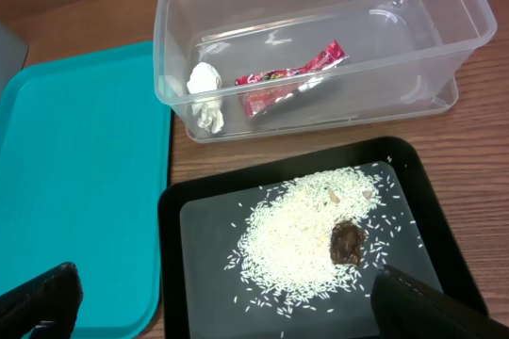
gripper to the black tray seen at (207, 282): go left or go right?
left
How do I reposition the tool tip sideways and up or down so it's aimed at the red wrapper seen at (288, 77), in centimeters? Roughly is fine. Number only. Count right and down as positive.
[6, -3]
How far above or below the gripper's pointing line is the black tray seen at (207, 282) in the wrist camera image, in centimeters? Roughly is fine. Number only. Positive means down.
18
